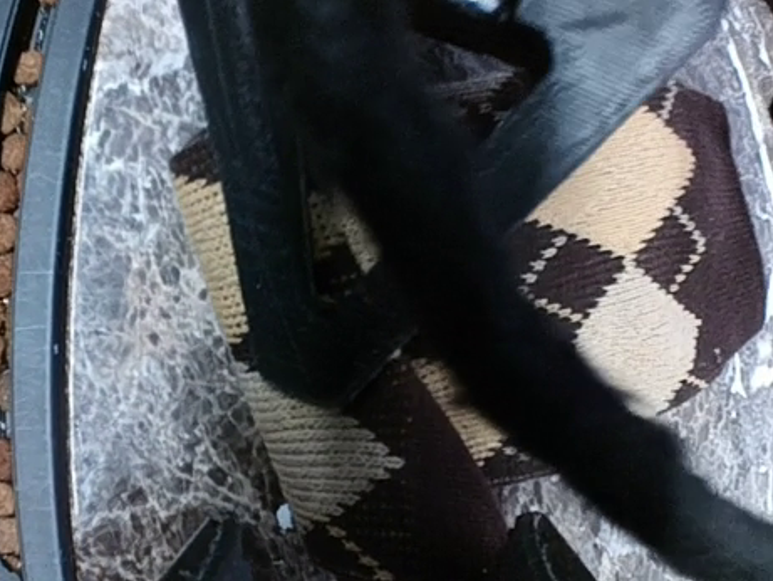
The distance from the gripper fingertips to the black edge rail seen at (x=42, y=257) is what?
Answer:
approximately 7.8 centimeters
